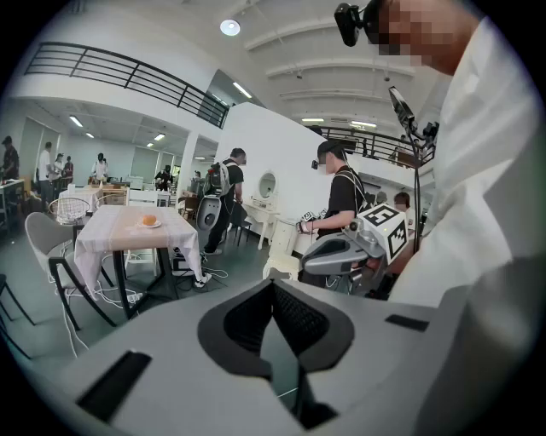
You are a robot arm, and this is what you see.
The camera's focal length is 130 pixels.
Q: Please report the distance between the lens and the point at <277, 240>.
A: approximately 2.11 m
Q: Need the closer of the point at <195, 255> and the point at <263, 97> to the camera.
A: the point at <195, 255>
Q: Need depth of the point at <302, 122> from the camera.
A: approximately 6.19 m
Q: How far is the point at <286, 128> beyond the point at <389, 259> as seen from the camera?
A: approximately 2.48 m
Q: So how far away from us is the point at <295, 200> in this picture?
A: approximately 2.58 m
